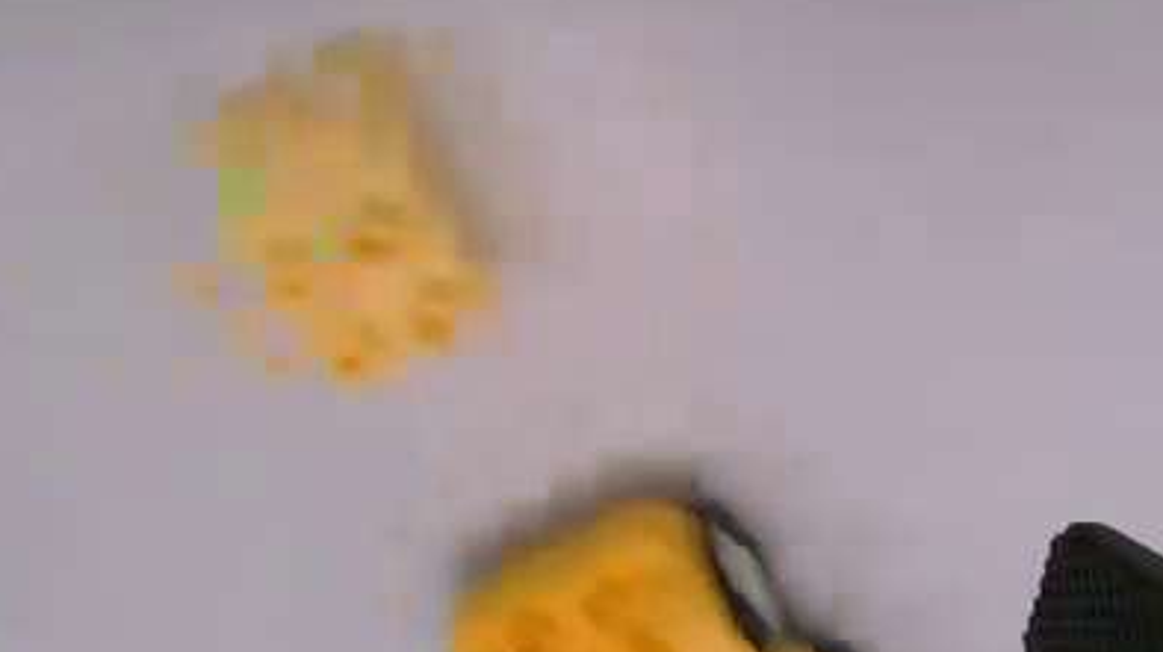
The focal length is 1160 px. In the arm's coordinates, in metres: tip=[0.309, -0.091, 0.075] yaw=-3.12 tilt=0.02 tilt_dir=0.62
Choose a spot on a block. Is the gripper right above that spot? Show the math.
Block: pixel (352, 213)
Spot straight below the gripper: (492, 97)
Error right in the picture ≈ -0.022 m
Error up in the picture ≈ -0.014 m
Picture right, in the arm's axes = (cos(yaw), sin(yaw)) = (cos(-3.12), sin(-3.12)) = (-1.000, -0.022)
Picture up, in the arm's axes = (-sin(yaw), cos(yaw)) = (0.022, -1.000)
Move = error right · picture right + error up · picture up = -0.022 · (-1.000, -0.022) + (-0.014) · (0.022, -1.000) = (0.022, 0.014) m
New position = tip + move = (0.309, -0.091) + (0.022, 0.014) = (0.331, -0.077) m
Length of the move = √(0.022² + 0.014²) = 0.026 m
Lined up (within 0.02 m)? 0.026 ≥ 0.02, so no
